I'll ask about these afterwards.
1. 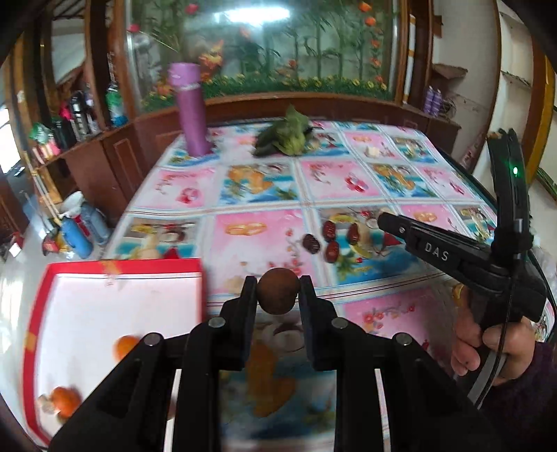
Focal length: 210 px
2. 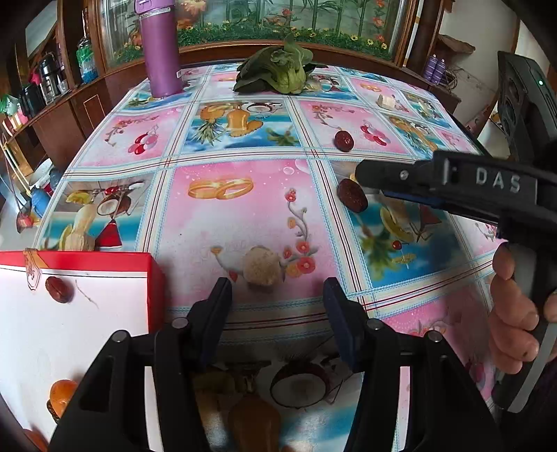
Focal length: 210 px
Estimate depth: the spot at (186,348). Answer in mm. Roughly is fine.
67

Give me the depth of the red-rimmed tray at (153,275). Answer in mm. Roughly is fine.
102

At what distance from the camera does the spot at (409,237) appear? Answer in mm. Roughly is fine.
157

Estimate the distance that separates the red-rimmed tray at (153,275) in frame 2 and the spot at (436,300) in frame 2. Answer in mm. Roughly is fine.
197

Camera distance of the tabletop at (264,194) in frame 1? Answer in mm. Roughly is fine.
336

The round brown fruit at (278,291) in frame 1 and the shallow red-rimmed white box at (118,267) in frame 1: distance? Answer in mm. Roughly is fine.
203

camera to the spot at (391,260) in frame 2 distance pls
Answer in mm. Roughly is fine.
144

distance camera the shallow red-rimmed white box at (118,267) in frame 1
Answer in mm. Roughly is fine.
194

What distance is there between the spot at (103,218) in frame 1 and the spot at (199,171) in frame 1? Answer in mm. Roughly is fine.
1381

